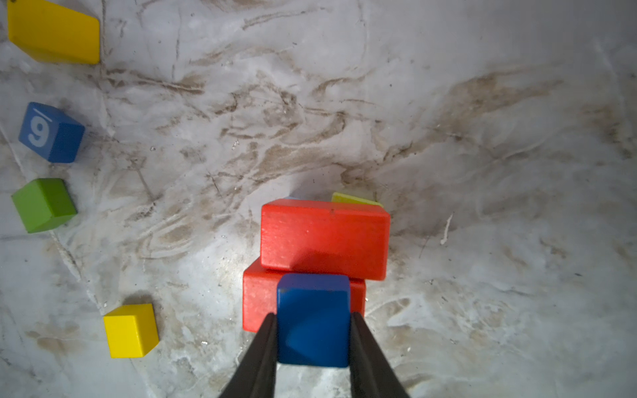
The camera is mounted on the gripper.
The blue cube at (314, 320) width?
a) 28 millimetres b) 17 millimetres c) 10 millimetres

a) 28 millimetres

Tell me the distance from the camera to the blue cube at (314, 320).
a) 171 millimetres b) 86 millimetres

b) 86 millimetres

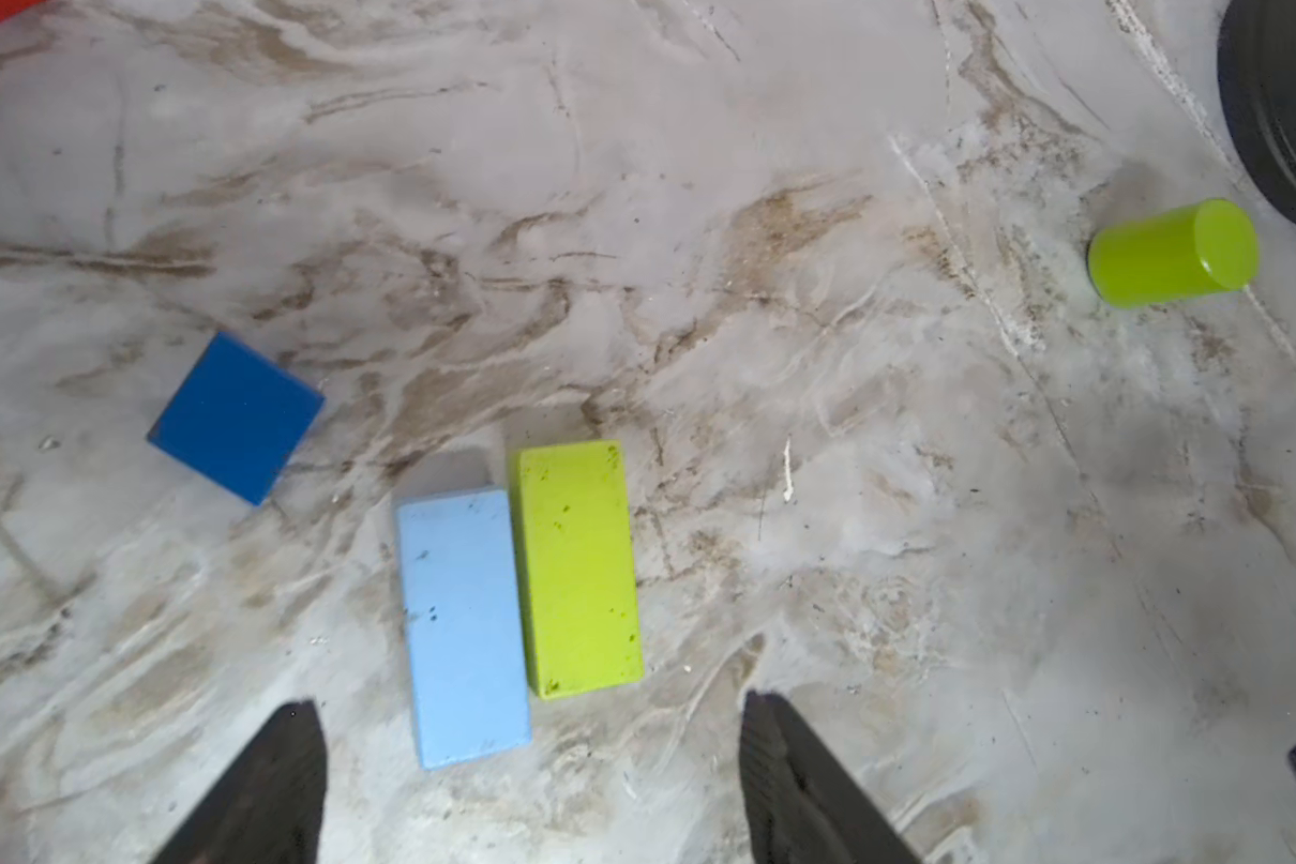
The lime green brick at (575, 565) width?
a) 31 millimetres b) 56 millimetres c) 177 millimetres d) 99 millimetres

a) 31 millimetres

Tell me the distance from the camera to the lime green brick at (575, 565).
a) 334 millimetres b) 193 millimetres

b) 193 millimetres

